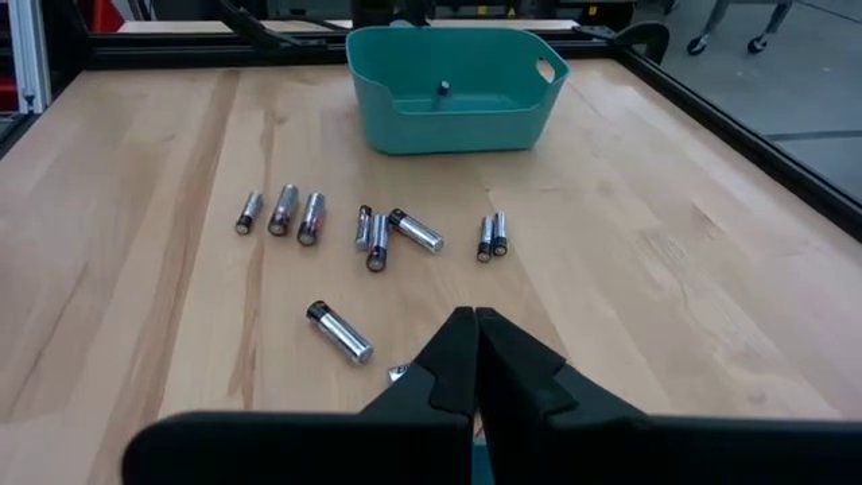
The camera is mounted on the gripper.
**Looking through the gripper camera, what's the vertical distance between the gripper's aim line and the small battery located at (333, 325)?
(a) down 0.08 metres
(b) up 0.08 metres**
a

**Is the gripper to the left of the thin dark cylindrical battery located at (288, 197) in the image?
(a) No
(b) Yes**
a

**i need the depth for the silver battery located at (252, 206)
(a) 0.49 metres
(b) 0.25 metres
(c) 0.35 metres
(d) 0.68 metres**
c

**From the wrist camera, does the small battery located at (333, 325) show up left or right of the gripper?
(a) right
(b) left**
b

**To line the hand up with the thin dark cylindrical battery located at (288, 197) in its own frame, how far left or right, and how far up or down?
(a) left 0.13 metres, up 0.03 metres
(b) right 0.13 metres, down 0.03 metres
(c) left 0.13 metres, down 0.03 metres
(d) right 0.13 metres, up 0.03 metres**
c

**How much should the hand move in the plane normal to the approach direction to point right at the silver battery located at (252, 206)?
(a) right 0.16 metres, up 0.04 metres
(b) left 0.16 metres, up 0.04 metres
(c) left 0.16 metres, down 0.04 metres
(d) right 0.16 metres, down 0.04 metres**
c

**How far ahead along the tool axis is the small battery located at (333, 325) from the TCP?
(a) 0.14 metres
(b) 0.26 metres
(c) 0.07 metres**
a

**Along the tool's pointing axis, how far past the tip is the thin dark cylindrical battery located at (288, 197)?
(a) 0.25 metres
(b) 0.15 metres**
a

